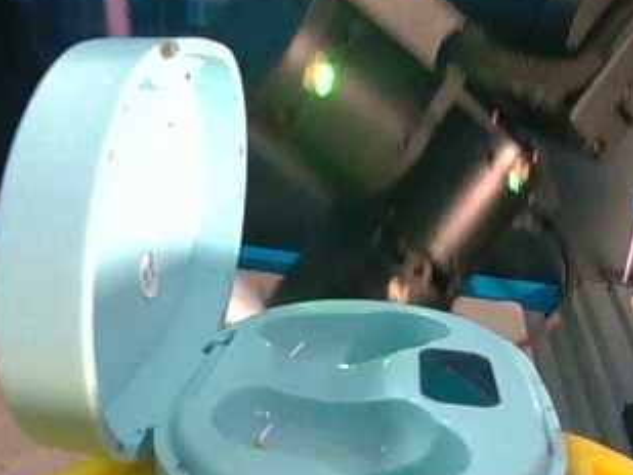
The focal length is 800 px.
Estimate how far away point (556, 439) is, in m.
0.08
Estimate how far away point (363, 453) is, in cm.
7.6
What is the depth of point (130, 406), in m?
0.08
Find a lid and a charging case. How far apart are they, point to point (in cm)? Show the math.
Lid: pixel (95, 220), depth: about 5.9 cm
Charging case: pixel (359, 455), depth: about 7.5 cm
Difference in the image plane: about 3.0 cm
Depth difference = 7.5 - 5.9 = 1.6 cm
Distance = sqrt(difference in the image plane^2 + depth difference^2) = sqrt(3.0^2 + 1.6^2) = 3.4 cm
